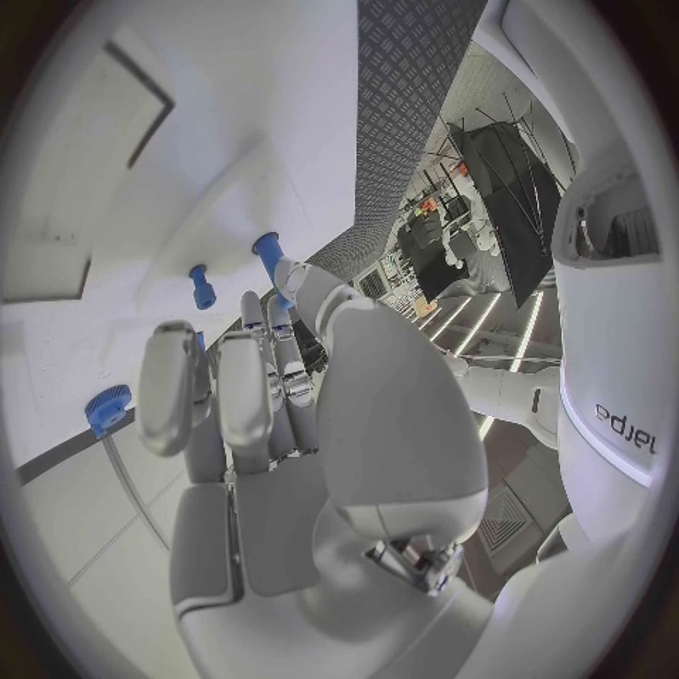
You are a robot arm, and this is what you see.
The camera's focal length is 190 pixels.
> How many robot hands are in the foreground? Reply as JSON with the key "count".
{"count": 1}
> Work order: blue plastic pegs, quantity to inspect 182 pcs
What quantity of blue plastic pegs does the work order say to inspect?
The work order says to inspect 182 pcs.
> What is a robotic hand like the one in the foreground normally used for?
It is normally used for gripping and handling objects.
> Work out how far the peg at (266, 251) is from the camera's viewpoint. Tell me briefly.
Looks like 0.121 m.
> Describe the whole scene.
A grey and white robotic hand reaches toward a white surface with several blue parts on it. Behind it is an indoor space with bright strip lights, dark panels and assorted equipment, all seen through a wide, round lens.
